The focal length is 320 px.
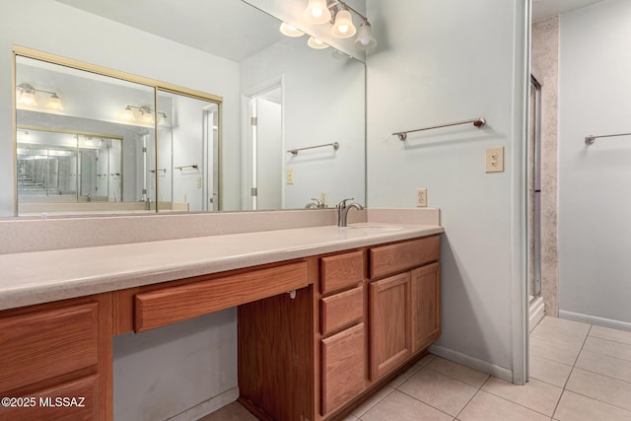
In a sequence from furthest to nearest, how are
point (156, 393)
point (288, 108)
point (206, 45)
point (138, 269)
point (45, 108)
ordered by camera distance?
point (288, 108), point (206, 45), point (156, 393), point (45, 108), point (138, 269)

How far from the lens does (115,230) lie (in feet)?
3.79

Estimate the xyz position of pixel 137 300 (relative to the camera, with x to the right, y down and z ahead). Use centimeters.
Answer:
(-42, 21, 74)

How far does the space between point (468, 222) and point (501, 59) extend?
85cm

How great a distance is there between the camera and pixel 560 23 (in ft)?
7.98

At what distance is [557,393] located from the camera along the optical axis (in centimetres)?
148

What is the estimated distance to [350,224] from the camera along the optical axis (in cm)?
206

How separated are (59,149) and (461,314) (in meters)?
2.00

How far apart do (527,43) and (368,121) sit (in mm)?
935

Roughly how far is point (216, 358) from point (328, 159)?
51.5 inches

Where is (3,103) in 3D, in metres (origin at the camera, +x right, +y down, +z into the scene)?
(-0.96, -0.33, 0.97)

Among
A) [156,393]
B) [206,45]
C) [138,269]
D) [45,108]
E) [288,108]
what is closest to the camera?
[138,269]

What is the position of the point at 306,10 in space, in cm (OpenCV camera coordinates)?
(-5, -115, 180)

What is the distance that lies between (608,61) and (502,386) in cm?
238

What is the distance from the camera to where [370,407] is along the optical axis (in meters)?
1.41

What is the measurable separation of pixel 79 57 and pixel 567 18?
3182mm

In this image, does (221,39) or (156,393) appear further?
(221,39)

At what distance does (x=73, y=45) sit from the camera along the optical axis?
110 cm

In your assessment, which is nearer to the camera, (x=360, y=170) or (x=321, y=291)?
(x=321, y=291)

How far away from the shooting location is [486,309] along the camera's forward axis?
1687 millimetres

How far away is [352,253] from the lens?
49.9 inches

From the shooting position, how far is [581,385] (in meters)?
1.55

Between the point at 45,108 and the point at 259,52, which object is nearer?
the point at 45,108
